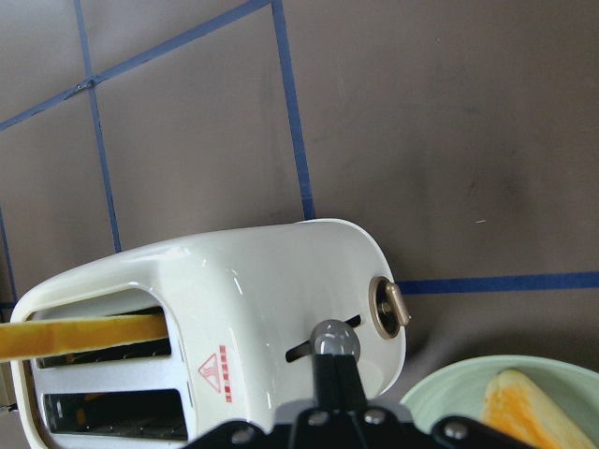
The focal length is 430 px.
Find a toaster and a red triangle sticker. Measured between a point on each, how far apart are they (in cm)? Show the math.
Toaster: pixel (240, 296), depth ≈ 18.6 cm
Red triangle sticker: pixel (209, 369), depth ≈ 19.3 cm
Gap in the image plane ≈ 3.7 cm
Depth gap = 19.3 - 18.6 = 0.7 cm
Distance = √(gap in the image plane² + depth gap²) = √(3.7² + 0.7²) = 3.8 cm
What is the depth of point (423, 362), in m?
0.315
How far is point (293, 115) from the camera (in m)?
0.347
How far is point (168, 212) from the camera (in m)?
0.429
